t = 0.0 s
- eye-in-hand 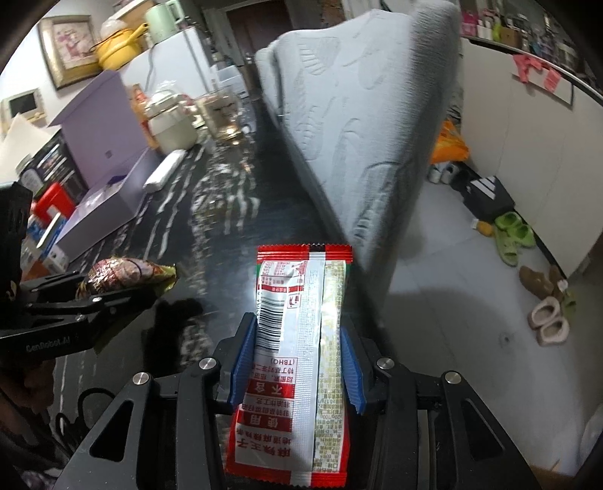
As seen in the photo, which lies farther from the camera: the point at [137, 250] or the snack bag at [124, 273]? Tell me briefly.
The point at [137, 250] is further away.
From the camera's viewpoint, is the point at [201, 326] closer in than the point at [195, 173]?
yes
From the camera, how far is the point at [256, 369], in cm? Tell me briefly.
10.2 centimetres or so.
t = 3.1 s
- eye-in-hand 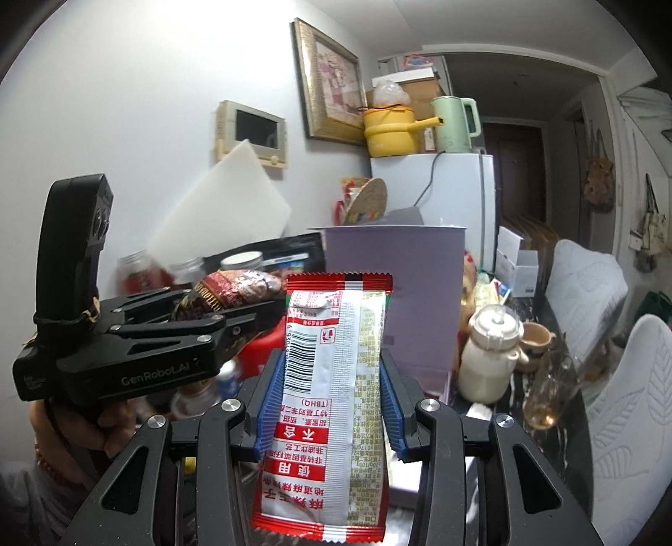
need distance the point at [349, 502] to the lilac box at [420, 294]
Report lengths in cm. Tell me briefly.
~32.9 centimetres
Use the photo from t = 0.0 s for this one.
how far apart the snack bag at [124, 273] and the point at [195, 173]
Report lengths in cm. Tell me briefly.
Straight line: 26.5 centimetres.
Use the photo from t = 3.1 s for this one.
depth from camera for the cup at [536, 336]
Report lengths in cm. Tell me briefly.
Maybe 39.4 centimetres.
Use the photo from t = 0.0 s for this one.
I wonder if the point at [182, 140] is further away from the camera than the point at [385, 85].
yes
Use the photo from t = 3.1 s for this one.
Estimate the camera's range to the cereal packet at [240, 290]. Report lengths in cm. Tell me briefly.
Around 15.9 centimetres.
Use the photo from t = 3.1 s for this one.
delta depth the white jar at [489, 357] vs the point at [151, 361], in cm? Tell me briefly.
22.8 centimetres farther.
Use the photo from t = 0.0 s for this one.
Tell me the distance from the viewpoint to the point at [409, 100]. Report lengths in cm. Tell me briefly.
The camera is 12.2 centimetres from the point at [409, 100].
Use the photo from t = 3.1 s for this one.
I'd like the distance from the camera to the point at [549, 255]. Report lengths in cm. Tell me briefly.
Its depth is about 66.1 centimetres.
